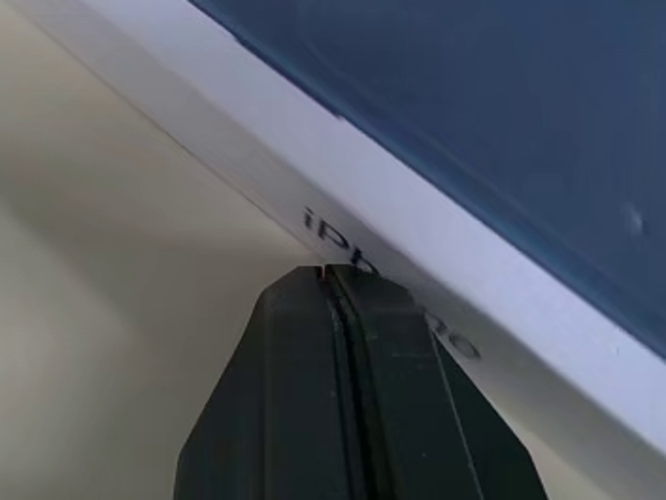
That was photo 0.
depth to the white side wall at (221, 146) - 90 millimeters
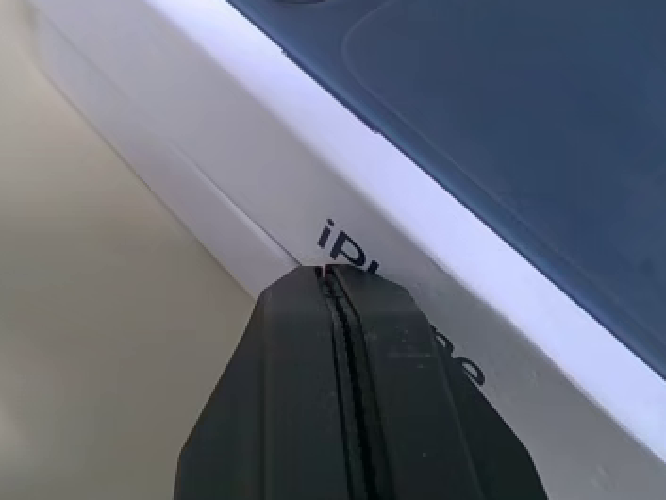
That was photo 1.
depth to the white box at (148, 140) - 118 millimeters
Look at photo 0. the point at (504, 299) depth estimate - 81 millimeters
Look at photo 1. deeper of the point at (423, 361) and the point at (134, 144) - The point at (134, 144)
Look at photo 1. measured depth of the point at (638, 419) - 83 millimeters
